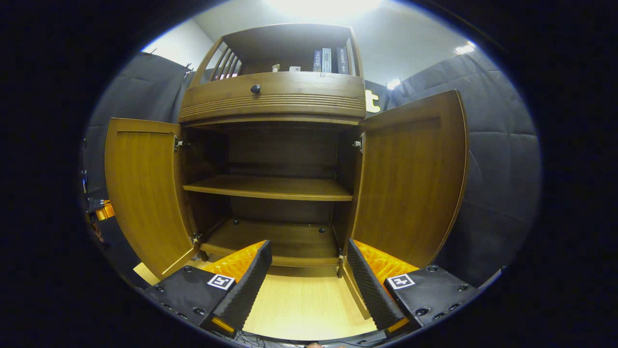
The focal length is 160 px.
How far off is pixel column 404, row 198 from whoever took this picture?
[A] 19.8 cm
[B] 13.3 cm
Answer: A
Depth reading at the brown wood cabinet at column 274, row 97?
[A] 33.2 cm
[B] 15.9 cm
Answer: A
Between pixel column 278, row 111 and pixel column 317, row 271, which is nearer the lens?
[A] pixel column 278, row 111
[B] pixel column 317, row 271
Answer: A
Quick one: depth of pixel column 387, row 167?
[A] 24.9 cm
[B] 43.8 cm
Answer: A
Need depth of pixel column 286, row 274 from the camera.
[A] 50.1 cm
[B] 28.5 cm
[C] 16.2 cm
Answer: A
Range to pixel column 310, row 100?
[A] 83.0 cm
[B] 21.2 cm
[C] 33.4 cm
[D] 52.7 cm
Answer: C
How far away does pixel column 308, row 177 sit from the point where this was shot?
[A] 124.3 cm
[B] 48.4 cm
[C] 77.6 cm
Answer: C
